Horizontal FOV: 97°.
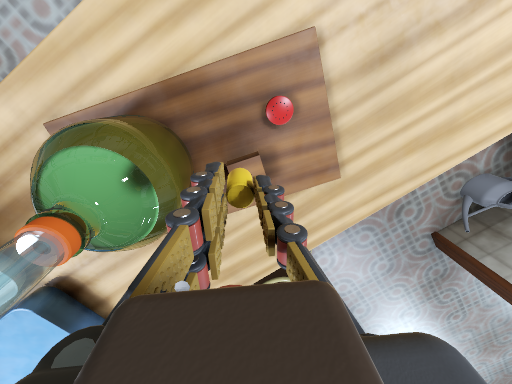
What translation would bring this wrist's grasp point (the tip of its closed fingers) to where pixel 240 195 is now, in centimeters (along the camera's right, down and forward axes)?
(-0.1, -0.1, 1.7)

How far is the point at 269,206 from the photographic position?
0.13 m

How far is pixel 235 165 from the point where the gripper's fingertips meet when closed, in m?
0.23

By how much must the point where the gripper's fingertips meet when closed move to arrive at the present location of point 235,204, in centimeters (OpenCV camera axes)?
(-0.5, 0.7, 2.0)

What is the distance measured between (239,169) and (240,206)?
40mm

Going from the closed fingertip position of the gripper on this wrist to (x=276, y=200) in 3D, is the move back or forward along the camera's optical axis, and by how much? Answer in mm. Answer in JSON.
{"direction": "back", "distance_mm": 26}

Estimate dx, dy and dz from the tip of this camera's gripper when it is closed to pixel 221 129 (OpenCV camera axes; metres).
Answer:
(-0.048, -0.112, 0.224)

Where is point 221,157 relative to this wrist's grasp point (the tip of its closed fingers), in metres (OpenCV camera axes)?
(-0.051, -0.066, 0.244)

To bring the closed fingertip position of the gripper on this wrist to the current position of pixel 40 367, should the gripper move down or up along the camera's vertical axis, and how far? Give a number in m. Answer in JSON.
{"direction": "down", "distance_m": 0.031}

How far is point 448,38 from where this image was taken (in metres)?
0.37

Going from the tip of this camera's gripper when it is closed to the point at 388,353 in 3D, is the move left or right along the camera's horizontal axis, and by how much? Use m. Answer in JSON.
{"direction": "right", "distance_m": 0.037}

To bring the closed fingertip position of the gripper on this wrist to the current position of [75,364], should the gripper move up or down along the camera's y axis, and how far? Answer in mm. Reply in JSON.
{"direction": "down", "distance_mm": 31}

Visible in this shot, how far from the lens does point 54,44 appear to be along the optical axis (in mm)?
337

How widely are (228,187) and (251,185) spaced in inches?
0.75

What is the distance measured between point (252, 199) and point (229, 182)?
2.5cm

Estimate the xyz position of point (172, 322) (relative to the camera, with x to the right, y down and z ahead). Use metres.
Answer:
(-0.010, 0.016, 0.027)

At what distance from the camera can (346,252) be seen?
163.3cm

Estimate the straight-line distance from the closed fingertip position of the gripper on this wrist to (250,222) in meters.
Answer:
0.32

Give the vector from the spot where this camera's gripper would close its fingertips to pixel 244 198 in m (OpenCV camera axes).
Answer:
(0.002, 0.002, 0.018)

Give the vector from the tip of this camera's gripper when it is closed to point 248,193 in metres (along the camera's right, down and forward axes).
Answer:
(0.006, -0.003, 0.017)
